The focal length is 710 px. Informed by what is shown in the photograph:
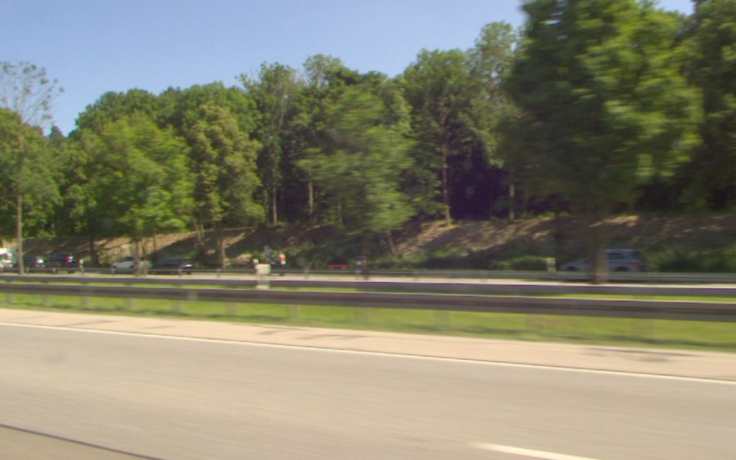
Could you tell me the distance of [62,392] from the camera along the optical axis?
792 centimetres

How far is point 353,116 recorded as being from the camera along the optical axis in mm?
28386

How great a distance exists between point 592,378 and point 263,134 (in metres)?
74.2

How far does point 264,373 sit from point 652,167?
59.0ft

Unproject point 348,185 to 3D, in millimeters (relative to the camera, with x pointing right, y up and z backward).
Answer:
(-773, 1783, -29971)

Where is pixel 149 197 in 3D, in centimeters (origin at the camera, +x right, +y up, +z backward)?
(-1134, 160, -3795)

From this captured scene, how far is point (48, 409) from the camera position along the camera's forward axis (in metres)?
7.10

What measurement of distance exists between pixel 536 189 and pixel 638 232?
29.0 m

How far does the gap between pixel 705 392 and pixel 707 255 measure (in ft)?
135

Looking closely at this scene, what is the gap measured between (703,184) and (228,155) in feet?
138

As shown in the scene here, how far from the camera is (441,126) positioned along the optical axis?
66563 mm

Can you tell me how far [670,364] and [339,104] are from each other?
74.7ft

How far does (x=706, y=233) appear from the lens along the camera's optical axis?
46895 mm

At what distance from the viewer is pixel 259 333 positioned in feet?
45.6

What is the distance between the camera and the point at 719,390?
758 cm

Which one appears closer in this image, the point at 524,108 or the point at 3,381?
the point at 3,381

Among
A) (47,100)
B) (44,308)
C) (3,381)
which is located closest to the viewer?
(3,381)

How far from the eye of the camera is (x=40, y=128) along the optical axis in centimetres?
4556

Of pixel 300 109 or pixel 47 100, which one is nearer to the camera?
pixel 47 100

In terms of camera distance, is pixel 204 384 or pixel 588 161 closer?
pixel 204 384

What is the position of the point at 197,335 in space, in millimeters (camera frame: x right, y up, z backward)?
(-3208, -1916, -13580)

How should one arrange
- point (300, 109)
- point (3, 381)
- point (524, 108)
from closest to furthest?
point (3, 381), point (524, 108), point (300, 109)

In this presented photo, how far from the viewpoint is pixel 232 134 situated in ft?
221
